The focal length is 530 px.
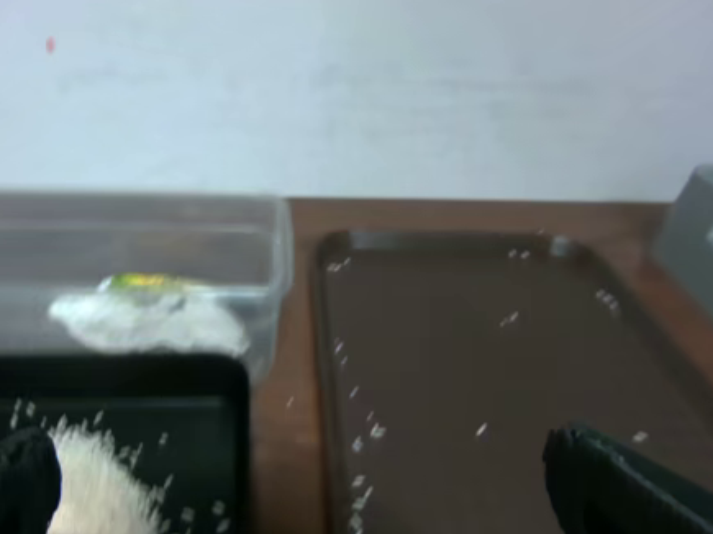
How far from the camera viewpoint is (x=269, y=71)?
1.785ft

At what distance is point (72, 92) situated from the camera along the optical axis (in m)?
0.520

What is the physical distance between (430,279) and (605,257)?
0.684ft

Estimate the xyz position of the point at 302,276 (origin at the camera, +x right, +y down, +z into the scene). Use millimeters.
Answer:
(-53, 9, 506)

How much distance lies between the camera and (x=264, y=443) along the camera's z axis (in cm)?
35.6

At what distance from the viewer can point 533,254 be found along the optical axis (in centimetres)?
58.3

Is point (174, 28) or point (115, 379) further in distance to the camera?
point (174, 28)

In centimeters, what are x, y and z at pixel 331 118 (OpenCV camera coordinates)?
(-2.8, -16.3, 58.4)

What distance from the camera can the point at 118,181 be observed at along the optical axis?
0.584 m

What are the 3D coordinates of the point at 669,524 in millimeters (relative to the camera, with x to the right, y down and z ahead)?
(37, 31, 68)

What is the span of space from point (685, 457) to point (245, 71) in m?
0.501

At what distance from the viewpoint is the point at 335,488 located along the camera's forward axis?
334mm

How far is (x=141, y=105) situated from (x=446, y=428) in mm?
436

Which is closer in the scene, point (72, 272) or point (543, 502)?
point (543, 502)

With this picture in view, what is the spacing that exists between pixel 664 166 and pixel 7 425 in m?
0.739

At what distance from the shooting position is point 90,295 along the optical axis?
0.312m

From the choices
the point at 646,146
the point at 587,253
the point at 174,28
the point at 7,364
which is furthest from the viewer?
the point at 646,146

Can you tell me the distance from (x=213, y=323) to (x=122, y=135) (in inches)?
12.47

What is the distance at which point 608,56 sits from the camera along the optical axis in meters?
0.595

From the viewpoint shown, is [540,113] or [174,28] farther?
[540,113]

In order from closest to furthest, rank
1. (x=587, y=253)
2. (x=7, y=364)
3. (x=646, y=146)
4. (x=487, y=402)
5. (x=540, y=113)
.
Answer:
(x=7, y=364), (x=487, y=402), (x=587, y=253), (x=540, y=113), (x=646, y=146)

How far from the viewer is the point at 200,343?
0.362 metres

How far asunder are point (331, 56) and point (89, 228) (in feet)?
0.974
